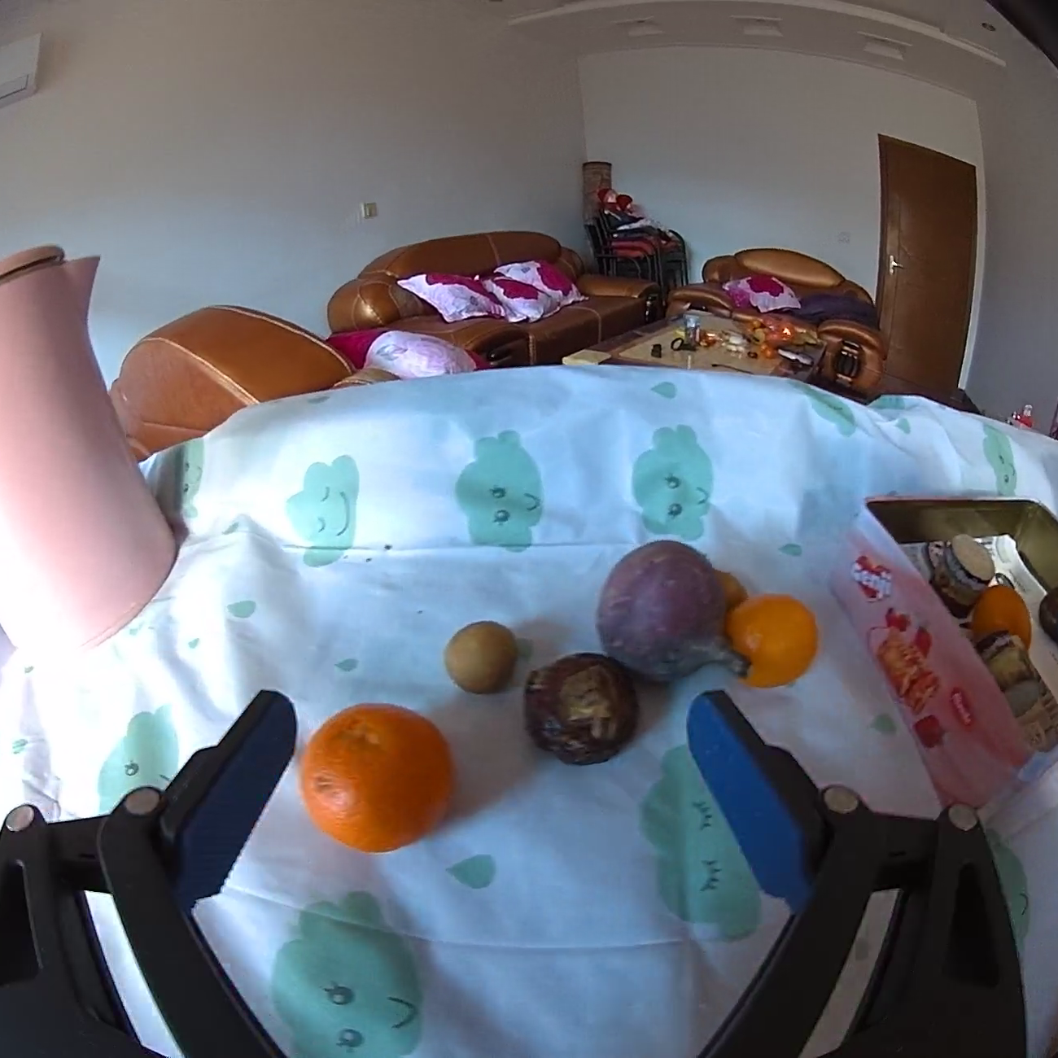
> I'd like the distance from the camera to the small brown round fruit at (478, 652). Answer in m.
About 0.173 metres.
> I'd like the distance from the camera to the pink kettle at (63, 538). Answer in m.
About 0.191 metres.
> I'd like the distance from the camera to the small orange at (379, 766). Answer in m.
About 0.125 metres.
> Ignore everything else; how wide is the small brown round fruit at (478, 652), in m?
That'd be about 0.026 metres.
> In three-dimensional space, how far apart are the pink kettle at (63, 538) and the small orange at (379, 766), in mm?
My estimate is 216 millimetres.
